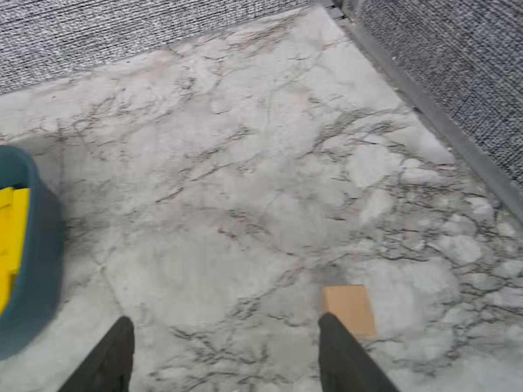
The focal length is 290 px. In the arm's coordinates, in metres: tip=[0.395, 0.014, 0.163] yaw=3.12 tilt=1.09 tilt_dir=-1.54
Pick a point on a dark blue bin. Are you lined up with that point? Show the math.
Dark blue bin: pixel (45, 230)
Going straight down, the gripper lands at: (247, 367)
Gap right in the image: about -0.164 m
Gap up in the image: about 0.087 m
Image right, in the arm's axes = (cos(yaw), sin(yaw)) = (cos(3.12), sin(3.12)) = (-1.000, 0.022)
Image up, in the arm's axes = (-sin(yaw), cos(yaw)) = (-0.022, -1.000)
Move = gap right * image right + gap up * image up = -0.164 * (-1.000, 0.022) + 0.087 * (-0.022, -1.000) = (0.162, -0.091) m
New position = tip + move = (0.395, 0.014) + (0.162, -0.091) = (0.557, -0.077) m
Length of the move = sqrt(0.162^2 + (-0.091)^2) = 0.186 m
Lined up (within 0.02 m)? 0.186 >= 0.02, so no
